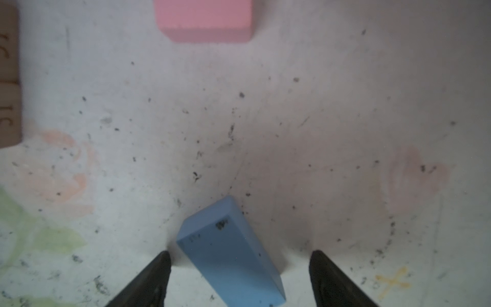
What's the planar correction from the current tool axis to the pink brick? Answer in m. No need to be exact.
0.01 m to the left and 0.10 m up

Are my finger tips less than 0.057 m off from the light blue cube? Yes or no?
Yes

